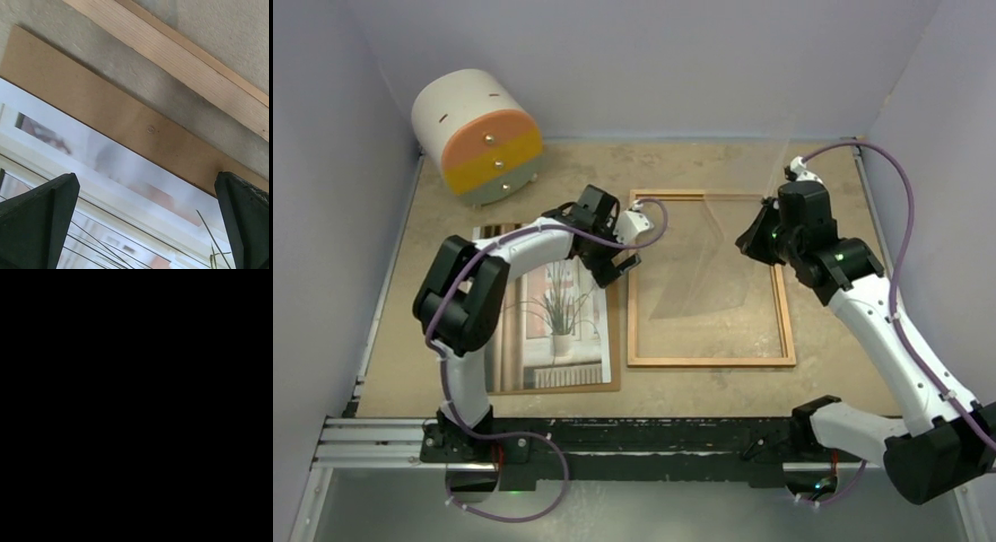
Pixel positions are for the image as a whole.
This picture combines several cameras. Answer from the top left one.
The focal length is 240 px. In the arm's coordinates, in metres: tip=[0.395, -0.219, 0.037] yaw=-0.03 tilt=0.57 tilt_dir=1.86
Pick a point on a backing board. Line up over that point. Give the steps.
Backing board: pixel (105, 107)
Going straight down, the gripper lands at: (153, 166)
Error right in the image ≈ -0.032 m
Error up in the image ≈ 0.039 m
Image right, in the arm's axes = (cos(yaw), sin(yaw)) = (cos(-0.03), sin(-0.03)) = (1.000, -0.030)
Image up, in the arm's axes = (-sin(yaw), cos(yaw)) = (0.030, 1.000)
Move = error right × image right + error up × image up = -0.032 × (1.000, -0.030) + 0.039 × (0.030, 1.000) = (-0.031, 0.040) m
New position = tip + move = (0.395, -0.219) + (-0.031, 0.040) = (0.364, -0.179) m
Distance to move = √((-0.031)² + 0.040²) = 0.051 m
Lined up already (within 0.02 m)? 0.051 ≥ 0.02, so no
